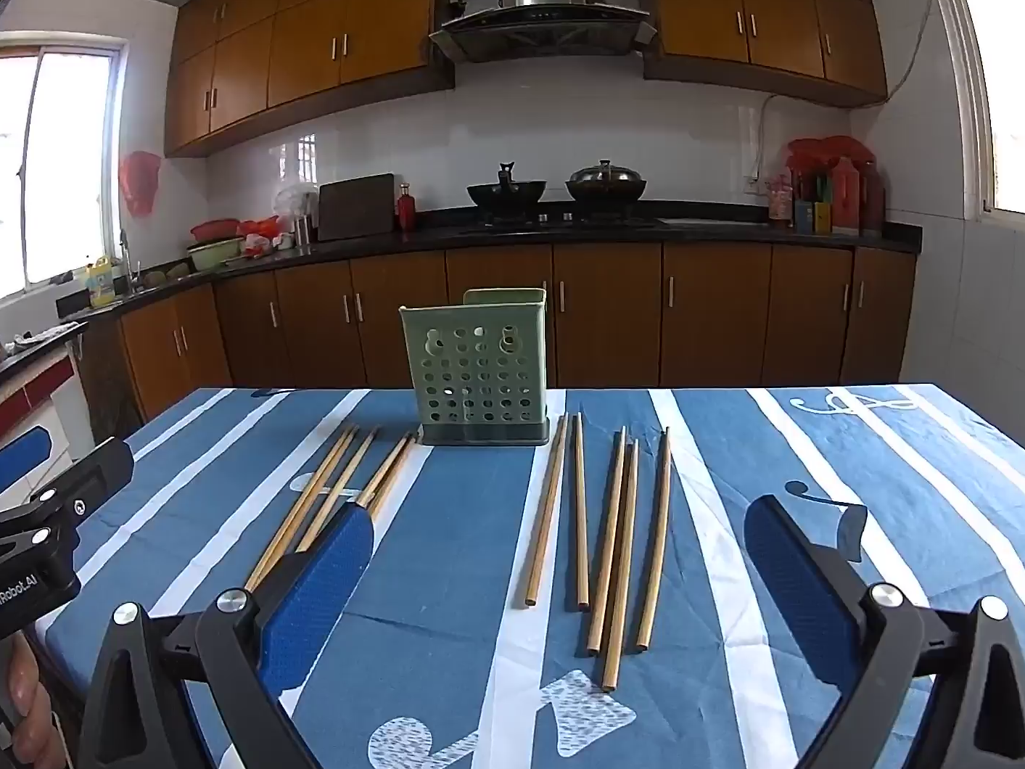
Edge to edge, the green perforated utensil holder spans 12.8 cm.
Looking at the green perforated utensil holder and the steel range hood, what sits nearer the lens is the green perforated utensil holder.
